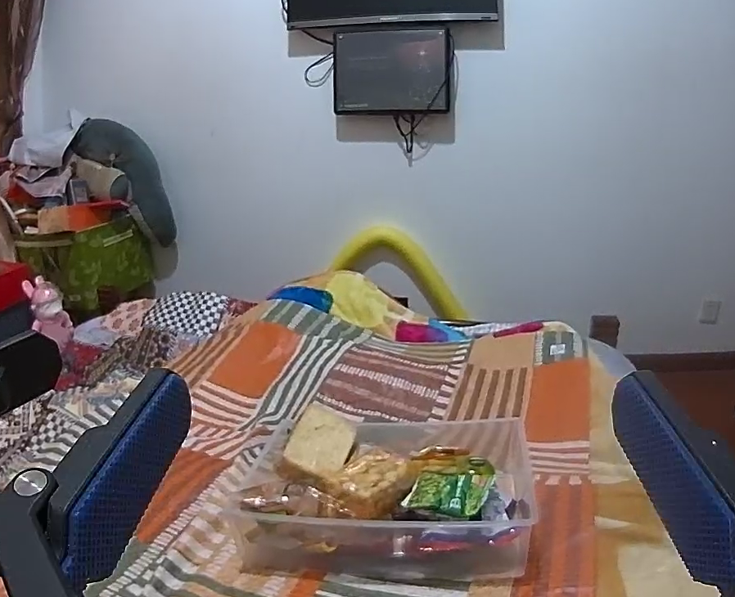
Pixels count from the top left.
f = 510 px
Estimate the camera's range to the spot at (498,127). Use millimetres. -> Relative to the camera, the spot at (498,127) sits at a depth of 1575 millimetres.
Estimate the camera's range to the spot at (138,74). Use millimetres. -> Relative to the camera, the spot at (138,74) sits at a depth of 1774 millimetres.
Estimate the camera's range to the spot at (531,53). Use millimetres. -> Relative to the camera, the spot at (531,53) sits at a depth of 1460 millimetres.
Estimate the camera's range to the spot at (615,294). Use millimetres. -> Relative to the camera, the spot at (615,294) sits at a depth of 1688 millimetres.
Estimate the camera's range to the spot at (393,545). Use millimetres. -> Relative to the camera, the spot at (393,545) sits at a depth of 370 millimetres.
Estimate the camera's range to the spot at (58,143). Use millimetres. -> Relative to the camera, the spot at (58,143) sits at a depth of 1677 millimetres.
